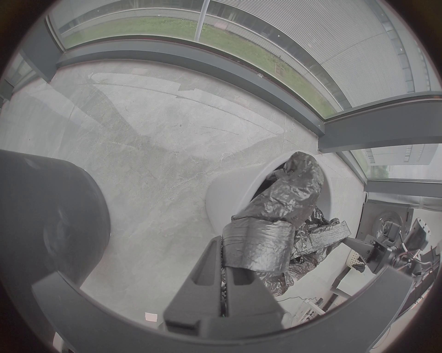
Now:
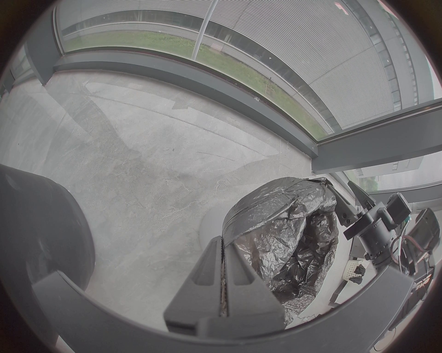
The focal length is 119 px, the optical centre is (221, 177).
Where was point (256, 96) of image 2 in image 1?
[260, 73]
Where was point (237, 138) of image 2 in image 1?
[241, 113]
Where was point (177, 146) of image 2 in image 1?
[184, 122]
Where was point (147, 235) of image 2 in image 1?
[158, 203]
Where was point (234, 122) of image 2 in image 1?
[237, 99]
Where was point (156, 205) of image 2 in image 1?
[166, 176]
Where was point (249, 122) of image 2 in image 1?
[253, 98]
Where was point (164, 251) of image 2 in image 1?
[173, 218]
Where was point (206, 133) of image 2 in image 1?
[211, 109]
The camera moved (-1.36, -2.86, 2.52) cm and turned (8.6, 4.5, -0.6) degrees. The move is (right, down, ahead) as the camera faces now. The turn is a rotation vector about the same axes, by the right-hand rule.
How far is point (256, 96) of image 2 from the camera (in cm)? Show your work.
In image 1: (260, 73)
Lens distortion: too large to triangulate
Depth by eye ~ 38.5 cm
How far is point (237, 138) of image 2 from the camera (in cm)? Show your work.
In image 1: (241, 113)
Lens distortion: too large to triangulate
Depth by eye ~ 38.1 cm
